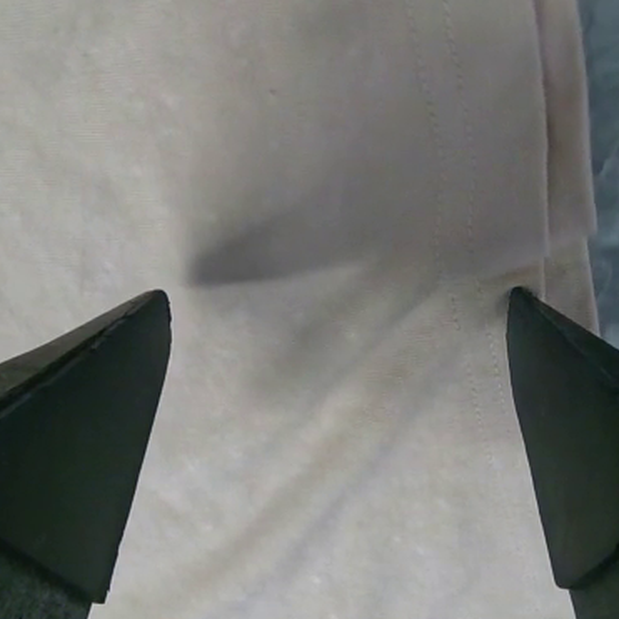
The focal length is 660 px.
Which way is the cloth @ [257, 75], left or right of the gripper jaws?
To line up with the cloth @ [257, 75], the gripper must shift left.
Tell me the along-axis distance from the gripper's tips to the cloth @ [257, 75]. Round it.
Moving straight along its axis, the tool tip reaches the level of the cloth @ [257, 75] after 0.03 m.
